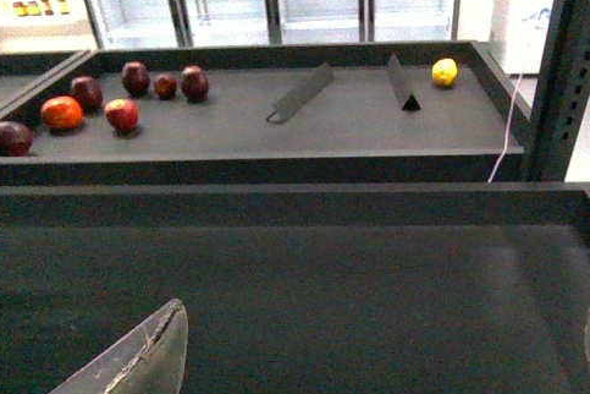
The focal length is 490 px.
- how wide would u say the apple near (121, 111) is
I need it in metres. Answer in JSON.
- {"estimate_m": 0.07}
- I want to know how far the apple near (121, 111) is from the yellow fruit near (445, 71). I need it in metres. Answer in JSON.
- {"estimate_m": 0.83}
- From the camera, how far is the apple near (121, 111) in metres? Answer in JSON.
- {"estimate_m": 1.14}
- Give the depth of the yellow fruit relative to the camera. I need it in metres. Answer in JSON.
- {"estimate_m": 1.31}
